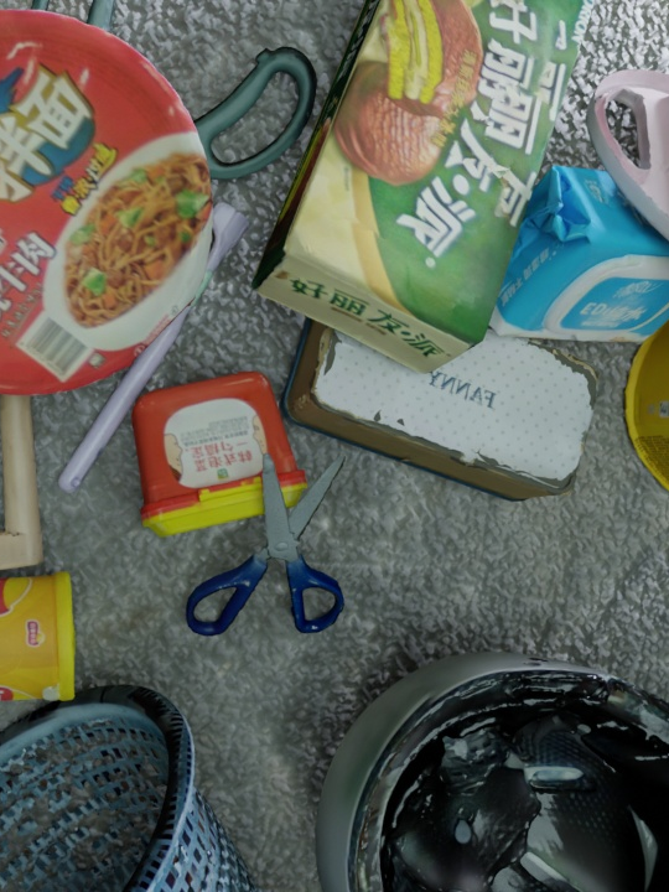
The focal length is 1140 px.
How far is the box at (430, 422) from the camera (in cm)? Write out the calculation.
Edges: (295, 354), (583, 440)
Real size: about 17.4 cm
Apparent size = sqrt((583 - 295)^2 + (440 - 354)^2) = 301 px
Distance from the camera = focal length * real size / apparent size = 1140 * 17.4 / 301 = 65.9 cm
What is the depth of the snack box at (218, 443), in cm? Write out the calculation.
Edges: (140, 509), (305, 476)
Real size: about 9.4 cm
Apparent size = sqrt((305 - 140)^2 + (509 - 476)^2) = 168 px
Distance from the camera = focal length * real size / apparent size = 1140 * 9.4 / 168 = 63.8 cm
